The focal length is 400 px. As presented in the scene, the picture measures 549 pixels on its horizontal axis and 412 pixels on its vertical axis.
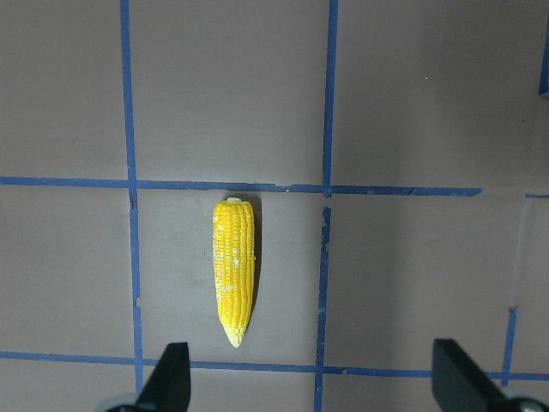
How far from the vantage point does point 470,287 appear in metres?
0.49

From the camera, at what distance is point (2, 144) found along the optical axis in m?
0.48

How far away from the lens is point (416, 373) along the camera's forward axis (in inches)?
20.24

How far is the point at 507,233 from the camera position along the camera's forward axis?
0.48 m

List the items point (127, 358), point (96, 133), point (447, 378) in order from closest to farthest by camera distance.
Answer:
point (447, 378) < point (96, 133) < point (127, 358)

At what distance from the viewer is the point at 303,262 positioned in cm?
49.4

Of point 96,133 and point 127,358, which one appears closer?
point 96,133

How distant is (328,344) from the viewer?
512mm

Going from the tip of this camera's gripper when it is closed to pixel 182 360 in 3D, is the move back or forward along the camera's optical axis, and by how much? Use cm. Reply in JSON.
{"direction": "back", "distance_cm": 2.6}

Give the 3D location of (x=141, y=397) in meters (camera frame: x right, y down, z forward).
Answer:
(-0.038, 0.054, 0.112)

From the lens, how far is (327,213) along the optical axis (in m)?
0.48

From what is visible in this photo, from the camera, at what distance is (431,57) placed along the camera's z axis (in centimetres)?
44.8

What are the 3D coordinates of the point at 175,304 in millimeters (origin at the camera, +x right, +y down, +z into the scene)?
(-130, 124, 510)

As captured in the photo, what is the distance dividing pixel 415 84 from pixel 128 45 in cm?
33.2

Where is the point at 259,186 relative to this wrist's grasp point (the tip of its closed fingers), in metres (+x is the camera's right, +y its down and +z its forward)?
(-0.033, -0.083, 0.320)

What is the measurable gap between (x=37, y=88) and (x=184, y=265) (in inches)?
10.76

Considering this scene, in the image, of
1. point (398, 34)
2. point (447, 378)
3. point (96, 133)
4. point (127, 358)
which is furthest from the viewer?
point (127, 358)

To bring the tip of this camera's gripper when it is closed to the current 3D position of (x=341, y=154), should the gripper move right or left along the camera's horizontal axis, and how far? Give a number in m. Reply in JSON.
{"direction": "right", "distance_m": 0.064}

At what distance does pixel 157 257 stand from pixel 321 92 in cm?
28.3

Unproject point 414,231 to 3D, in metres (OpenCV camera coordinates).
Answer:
(0.167, 0.029, 0.482)

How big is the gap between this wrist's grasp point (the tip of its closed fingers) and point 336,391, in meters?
0.41

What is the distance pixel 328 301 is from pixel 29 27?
1.578 feet

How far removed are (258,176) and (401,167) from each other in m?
0.17

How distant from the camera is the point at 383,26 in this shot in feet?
1.46

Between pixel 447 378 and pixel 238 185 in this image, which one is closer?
pixel 447 378

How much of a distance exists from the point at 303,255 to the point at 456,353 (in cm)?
36.3

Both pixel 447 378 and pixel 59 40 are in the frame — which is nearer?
pixel 447 378
